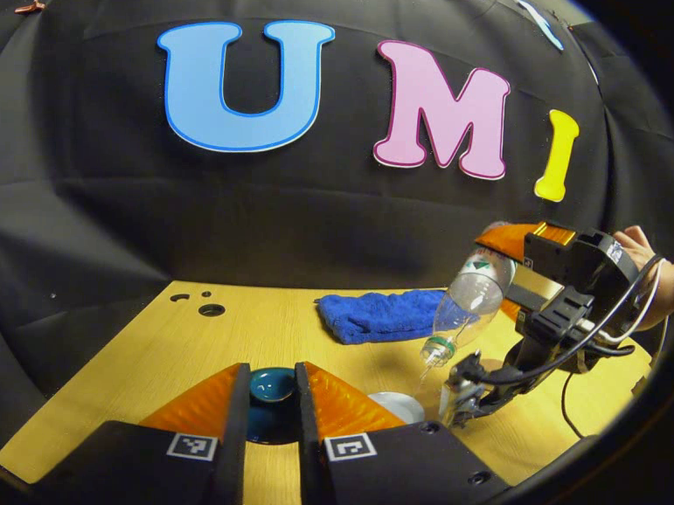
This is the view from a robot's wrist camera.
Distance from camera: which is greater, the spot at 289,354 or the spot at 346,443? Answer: spot at 289,354
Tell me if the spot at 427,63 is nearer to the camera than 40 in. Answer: yep
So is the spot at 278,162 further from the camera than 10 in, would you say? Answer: yep
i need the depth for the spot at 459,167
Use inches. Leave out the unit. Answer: 21.3
